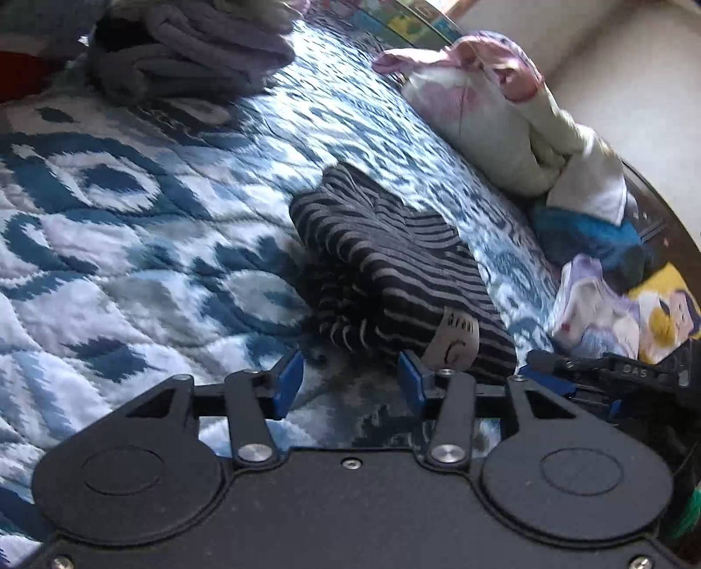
In this image, the depth of the bed at (110, 245) is roughly 14.3 cm.
The z-distance from the camera to the striped garment at (394, 272) is 17.4 cm.
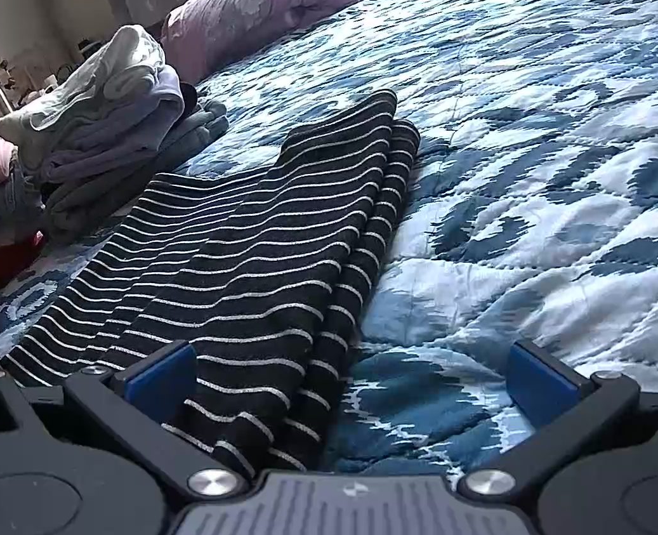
In this image, the depth of the bed at (644, 161) is roughly 17.6 cm.
The z-distance from the camera to the striped garment at (257, 250) is 21.9 cm.
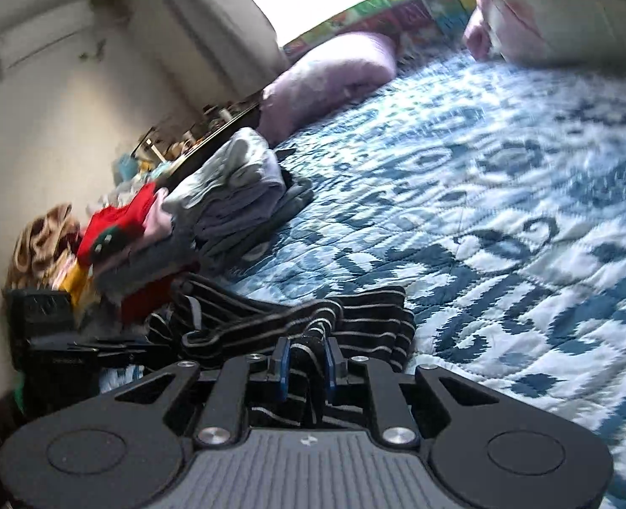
In this image, the depth of the lilac pillow at (332, 82) is roughly 112.7 cm.
The z-distance from the camera to the point at (423, 406) is 7.2 cm.
